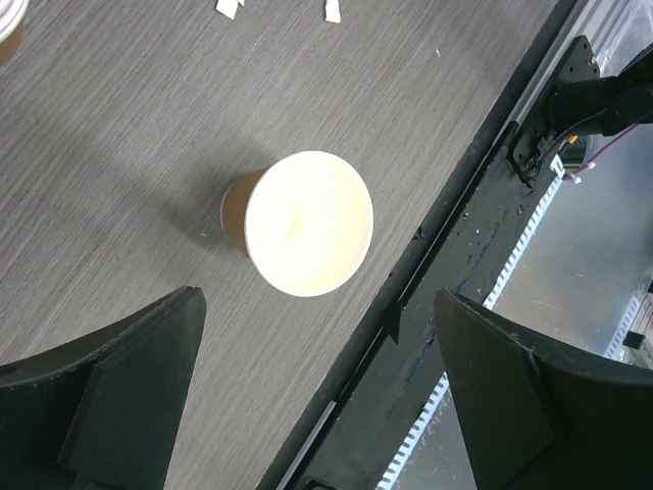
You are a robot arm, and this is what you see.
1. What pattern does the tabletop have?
Fine streaks, like wood grain
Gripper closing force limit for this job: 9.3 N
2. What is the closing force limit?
9.3 N
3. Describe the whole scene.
A brown paper cup with a pale inside stands on a grey table, between the two black fingers of a gripper. Part of what looks like a stack of cups shows at the top left, with small white scraps along the top edge. On the right, past the table's edge, are a dark metal frame, cables and a toothed white strip.
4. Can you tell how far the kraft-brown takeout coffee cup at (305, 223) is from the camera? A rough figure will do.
32 cm
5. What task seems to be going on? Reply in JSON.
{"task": "picking up a paper cup", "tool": "two-finger gripper"}
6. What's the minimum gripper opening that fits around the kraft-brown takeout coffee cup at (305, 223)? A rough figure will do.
9 cm
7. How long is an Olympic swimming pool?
50 metres
